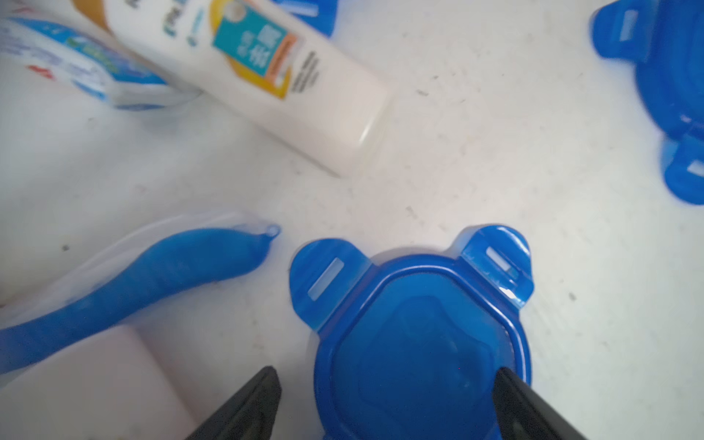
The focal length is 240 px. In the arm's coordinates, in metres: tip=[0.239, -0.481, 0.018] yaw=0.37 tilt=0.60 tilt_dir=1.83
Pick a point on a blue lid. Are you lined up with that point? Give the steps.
Blue lid: pixel (414, 321)
Where the gripper would land if lowered straight down: (372, 373)
Gap right in the picture ~ 0.017 m
Gap up in the picture ~ 0.019 m
Picture right, in the arm's axes = (cos(yaw), sin(yaw)) = (cos(0.37), sin(0.37)) = (0.932, 0.362)
Picture up, in the arm's axes = (-sin(yaw), cos(yaw)) = (-0.362, 0.932)
Move = gap right * picture right + gap up * picture up = 0.017 * (0.932, 0.362) + 0.019 * (-0.362, 0.932) = (0.009, 0.024) m
New position = tip + move = (0.239, -0.481) + (0.009, 0.024) = (0.248, -0.457) m
Length of the move = sqrt(0.009**2 + 0.024**2) = 0.026 m
Lined up (within 0.02 m)? 0.026 >= 0.02, so no
